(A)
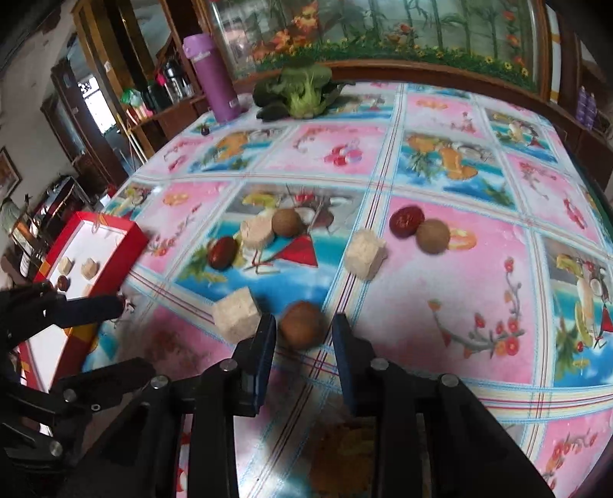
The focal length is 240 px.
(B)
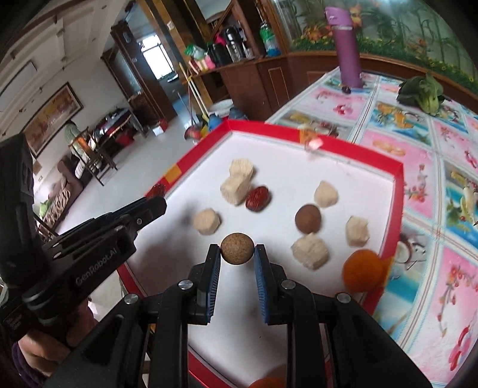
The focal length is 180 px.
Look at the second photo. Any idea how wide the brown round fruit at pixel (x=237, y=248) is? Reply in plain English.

Approximately 0.9 in.

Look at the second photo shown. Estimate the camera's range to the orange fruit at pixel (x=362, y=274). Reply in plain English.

It's about 3.8 in away.

